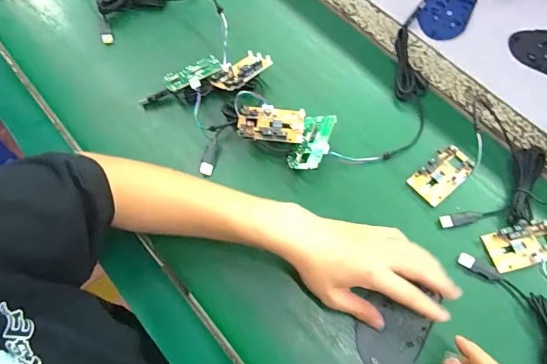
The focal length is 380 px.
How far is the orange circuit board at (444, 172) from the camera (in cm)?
46.1
